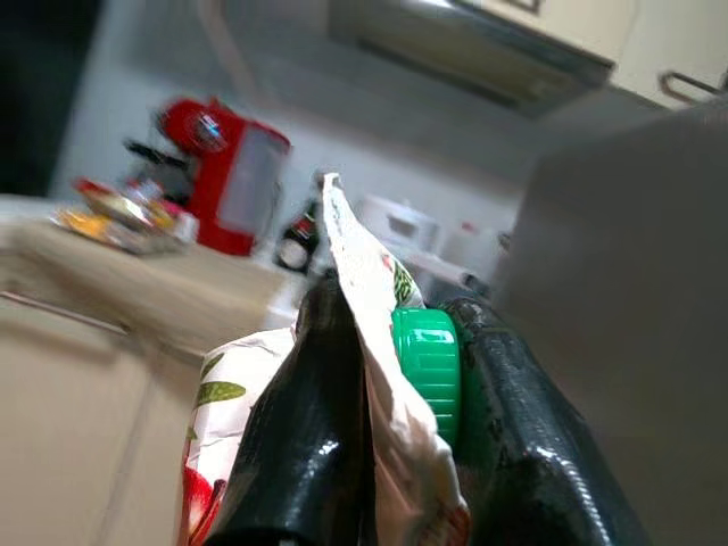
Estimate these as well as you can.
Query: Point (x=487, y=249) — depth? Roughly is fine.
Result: Approx. 98 cm
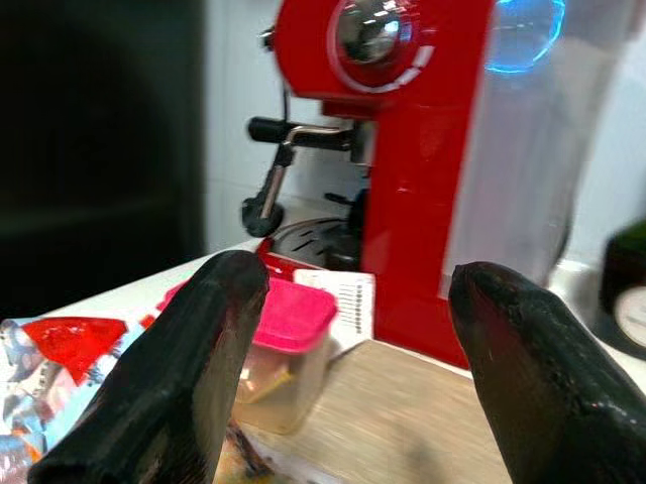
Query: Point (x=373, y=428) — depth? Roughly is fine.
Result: Approx. 23 cm
